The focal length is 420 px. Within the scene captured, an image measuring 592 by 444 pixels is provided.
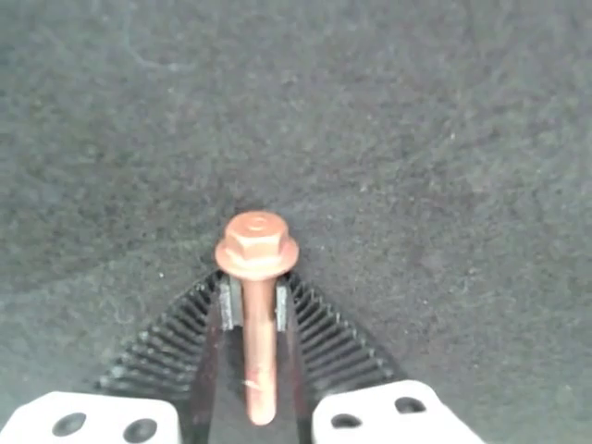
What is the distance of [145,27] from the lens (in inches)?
4.45

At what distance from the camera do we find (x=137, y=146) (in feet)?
0.418

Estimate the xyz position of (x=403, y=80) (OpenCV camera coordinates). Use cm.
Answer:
(3.4, -3.9, 12.1)

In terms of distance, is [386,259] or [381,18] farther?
[386,259]

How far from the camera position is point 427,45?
0.117m

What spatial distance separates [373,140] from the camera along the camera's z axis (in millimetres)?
129

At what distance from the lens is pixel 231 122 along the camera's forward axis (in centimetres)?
12.5

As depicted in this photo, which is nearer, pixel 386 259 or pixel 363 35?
pixel 363 35

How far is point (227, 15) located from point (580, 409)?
0.217 meters

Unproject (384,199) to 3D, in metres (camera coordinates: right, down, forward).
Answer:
(0.032, -0.006, 0.138)

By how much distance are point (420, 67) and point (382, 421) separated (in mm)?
93

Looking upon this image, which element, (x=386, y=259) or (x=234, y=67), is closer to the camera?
(x=234, y=67)

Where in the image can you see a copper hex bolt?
(257, 334)

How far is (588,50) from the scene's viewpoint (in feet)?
0.388

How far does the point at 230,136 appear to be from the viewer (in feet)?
0.415

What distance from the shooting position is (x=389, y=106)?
0.408 feet

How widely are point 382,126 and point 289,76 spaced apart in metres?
0.032
